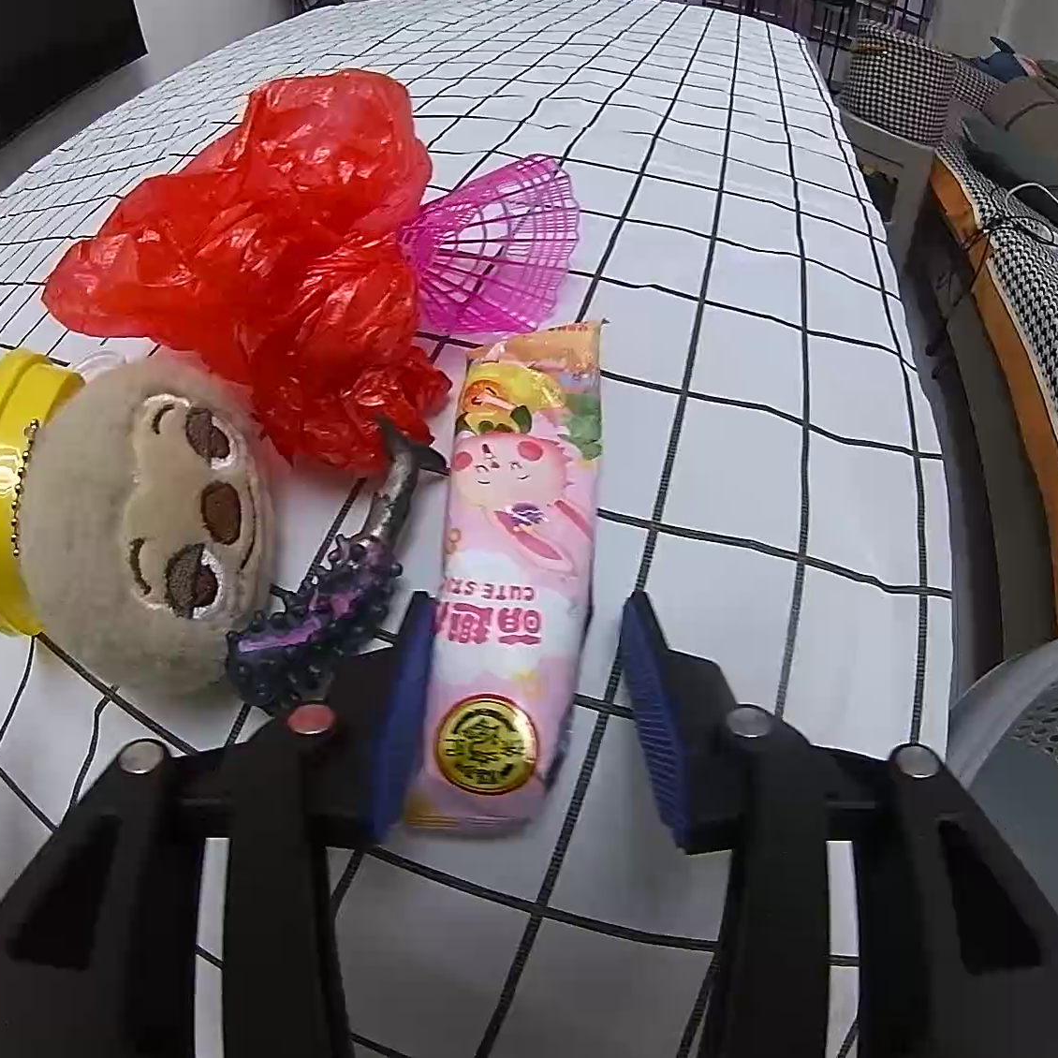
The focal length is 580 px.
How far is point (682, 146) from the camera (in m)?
0.27
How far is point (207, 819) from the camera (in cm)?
6.1
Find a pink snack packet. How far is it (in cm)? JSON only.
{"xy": [516, 582], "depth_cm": 11.1}
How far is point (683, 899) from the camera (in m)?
0.09
